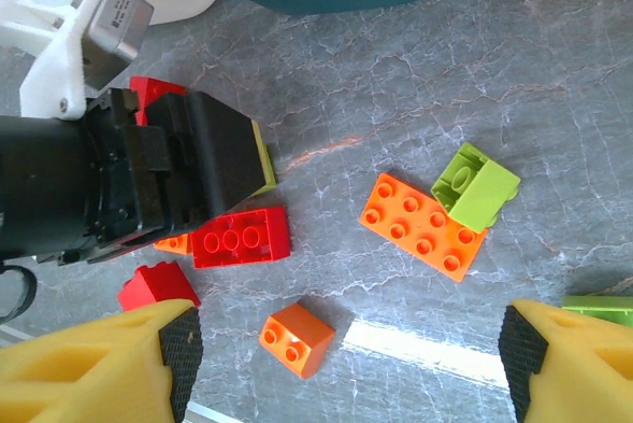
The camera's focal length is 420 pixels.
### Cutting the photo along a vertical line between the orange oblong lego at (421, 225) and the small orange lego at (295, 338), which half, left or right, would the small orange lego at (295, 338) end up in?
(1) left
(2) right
1

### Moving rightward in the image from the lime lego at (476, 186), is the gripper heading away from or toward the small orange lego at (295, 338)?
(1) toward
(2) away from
2

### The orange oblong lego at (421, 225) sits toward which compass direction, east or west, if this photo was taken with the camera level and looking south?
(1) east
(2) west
2

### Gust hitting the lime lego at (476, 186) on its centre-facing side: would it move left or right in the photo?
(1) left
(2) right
2

